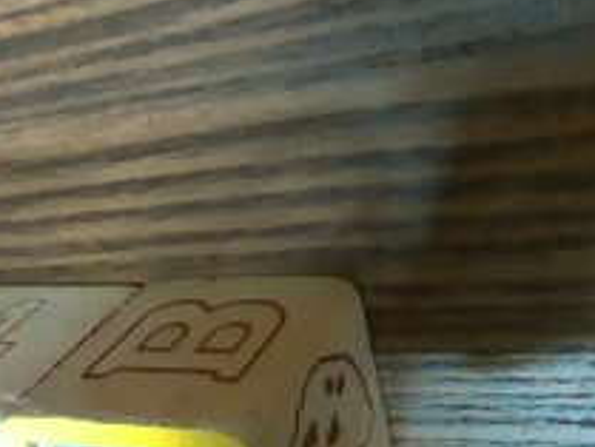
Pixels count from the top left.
real distance the surface at x=485, y=66 to the surface at x=260, y=1	2.5 cm
depth at the surface at x=66, y=98	11.4 cm
range to the surface at x=69, y=306	11.9 cm
sensor-to-surface at x=334, y=286 distance	10.8 cm
camera range to the surface at x=397, y=175	10.1 cm
the surface at x=243, y=46 depth estimate	10.1 cm
measured depth of the surface at x=260, y=1	9.8 cm
